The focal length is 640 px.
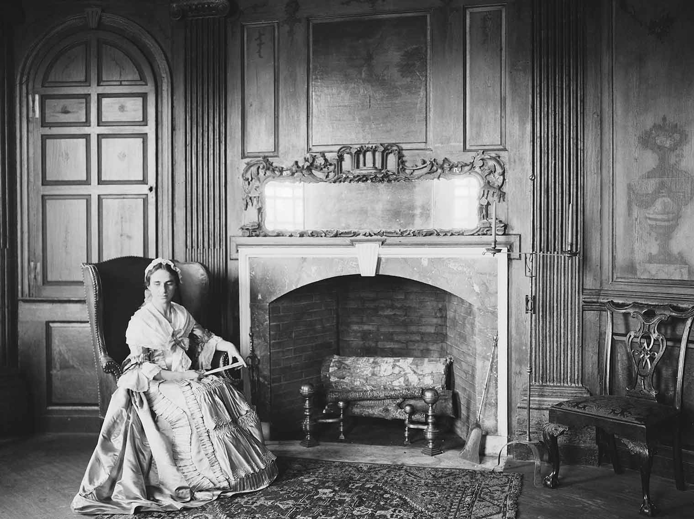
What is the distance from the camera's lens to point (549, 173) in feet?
13.8

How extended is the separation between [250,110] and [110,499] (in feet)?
8.81

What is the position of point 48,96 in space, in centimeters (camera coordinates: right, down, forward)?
(-223, -121, 480)

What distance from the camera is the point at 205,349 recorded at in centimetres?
416

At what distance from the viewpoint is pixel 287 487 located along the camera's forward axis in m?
3.72

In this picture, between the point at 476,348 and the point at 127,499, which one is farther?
the point at 476,348

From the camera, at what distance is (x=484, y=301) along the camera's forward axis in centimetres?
434

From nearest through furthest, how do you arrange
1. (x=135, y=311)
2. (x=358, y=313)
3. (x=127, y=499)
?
1. (x=127, y=499)
2. (x=135, y=311)
3. (x=358, y=313)

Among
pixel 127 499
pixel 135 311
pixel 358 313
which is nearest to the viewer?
pixel 127 499

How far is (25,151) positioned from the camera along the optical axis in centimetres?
482

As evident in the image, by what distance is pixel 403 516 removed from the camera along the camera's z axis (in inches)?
131

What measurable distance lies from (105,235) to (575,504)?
11.8 feet

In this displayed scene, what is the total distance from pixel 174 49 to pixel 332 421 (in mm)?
2952

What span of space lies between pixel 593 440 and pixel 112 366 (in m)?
3.02

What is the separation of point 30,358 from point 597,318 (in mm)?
4093

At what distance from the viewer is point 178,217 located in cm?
470

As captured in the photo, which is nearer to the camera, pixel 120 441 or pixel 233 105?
pixel 120 441

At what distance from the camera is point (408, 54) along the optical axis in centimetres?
442

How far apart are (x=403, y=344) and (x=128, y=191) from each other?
7.91 feet

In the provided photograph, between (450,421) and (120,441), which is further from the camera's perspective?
(450,421)

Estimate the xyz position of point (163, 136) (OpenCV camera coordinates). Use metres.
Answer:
(-1.35, -0.90, 4.70)

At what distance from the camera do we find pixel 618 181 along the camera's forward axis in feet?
13.4

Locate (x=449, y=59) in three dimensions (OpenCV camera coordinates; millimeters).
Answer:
(691, -1349, 4344)
